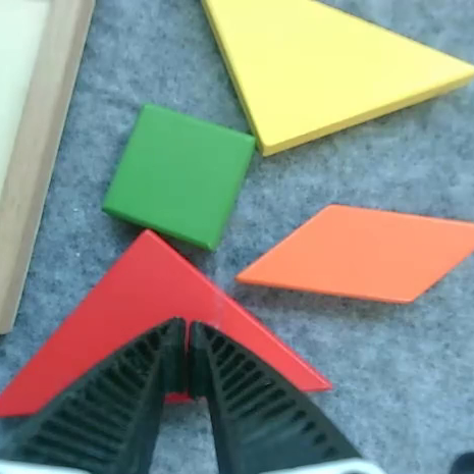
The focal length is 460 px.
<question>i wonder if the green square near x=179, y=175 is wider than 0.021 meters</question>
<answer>yes</answer>
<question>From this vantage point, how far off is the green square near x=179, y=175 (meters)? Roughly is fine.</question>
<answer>Looks like 0.13 meters.</answer>
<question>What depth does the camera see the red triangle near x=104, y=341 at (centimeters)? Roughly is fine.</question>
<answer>It's roughly 13 centimeters from the lens.</answer>
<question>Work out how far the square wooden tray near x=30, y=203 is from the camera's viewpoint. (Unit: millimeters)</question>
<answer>I'd estimate 132 millimeters.</answer>
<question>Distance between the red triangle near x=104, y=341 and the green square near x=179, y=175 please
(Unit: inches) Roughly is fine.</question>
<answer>Looks like 2 inches.</answer>
